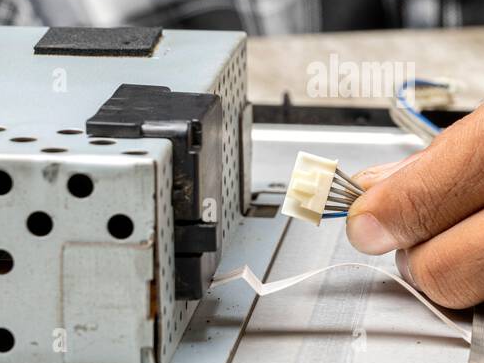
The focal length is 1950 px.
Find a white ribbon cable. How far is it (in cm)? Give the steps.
Location: (334, 267)
Edges: (217, 274), (466, 329)
Size in the image = √((466 − 217)² + (329 − 274)²) = 255 px
True size ≈ 6.3 cm
Depth = focal length × true size ÷ size in the image = 1950 × 6.3 ÷ 255 = 48.2 cm
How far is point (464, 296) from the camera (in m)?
0.47
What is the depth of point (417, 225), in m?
0.47
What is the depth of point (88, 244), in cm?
43.1
